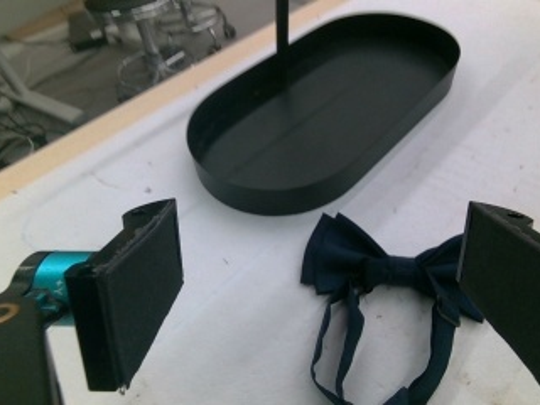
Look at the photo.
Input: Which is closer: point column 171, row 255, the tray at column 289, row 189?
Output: point column 171, row 255
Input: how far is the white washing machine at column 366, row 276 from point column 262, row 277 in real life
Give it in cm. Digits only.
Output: not visible
